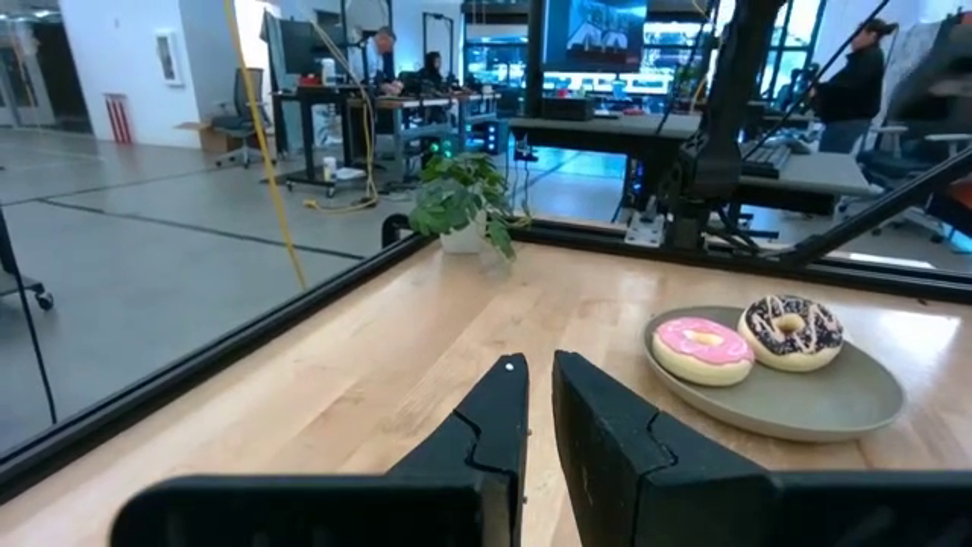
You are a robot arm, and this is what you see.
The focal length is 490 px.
the dark brown-sprinkled donut located at <788, 324> left/right of gripper	right
L/R offset to the grey plate located at <820, 406> (m)	0.25 to the right
tool tip to the grey plate located at <820, 406> along axis (m)	0.24
